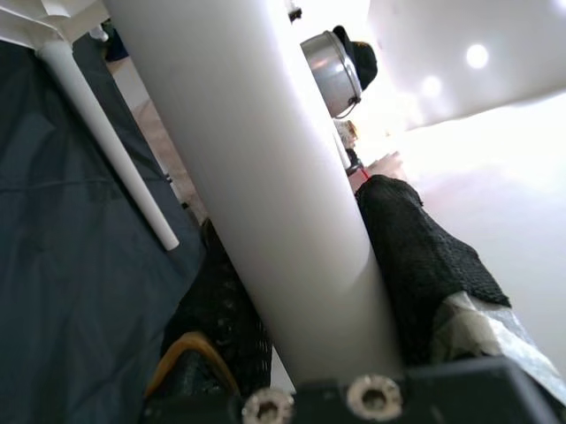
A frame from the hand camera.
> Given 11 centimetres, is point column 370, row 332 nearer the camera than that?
yes
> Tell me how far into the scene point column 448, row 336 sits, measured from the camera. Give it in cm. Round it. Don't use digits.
six centimetres
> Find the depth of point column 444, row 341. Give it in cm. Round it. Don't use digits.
six centimetres
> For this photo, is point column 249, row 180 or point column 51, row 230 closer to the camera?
point column 249, row 180
